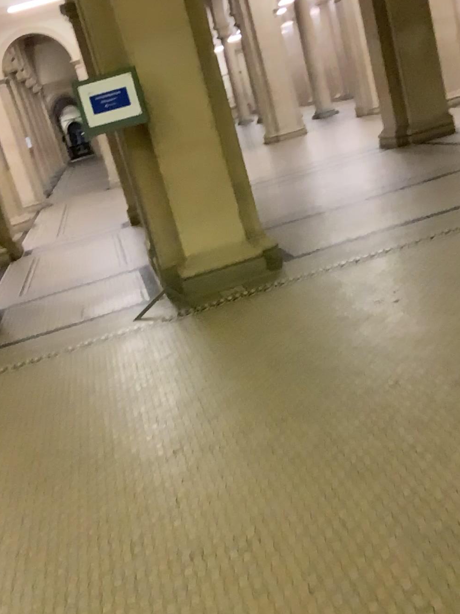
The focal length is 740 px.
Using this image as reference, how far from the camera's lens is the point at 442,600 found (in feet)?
6.59

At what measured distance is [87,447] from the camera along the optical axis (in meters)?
3.62

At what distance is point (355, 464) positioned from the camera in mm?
2799

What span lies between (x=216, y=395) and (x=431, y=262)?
1982 millimetres

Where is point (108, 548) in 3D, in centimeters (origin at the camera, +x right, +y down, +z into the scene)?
(-44, 87, 270)

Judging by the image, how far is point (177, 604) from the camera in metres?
2.29

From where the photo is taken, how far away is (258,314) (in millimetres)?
4951

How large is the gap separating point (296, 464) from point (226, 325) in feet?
6.83

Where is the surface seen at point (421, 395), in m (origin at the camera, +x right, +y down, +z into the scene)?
(0.83, 0.38, 3.20)

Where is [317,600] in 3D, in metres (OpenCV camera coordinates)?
(0.25, 0.84, 2.14)

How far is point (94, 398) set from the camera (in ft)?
13.9

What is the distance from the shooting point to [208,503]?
282 cm

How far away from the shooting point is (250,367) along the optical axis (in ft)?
13.4

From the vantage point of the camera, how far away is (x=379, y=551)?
2.27m
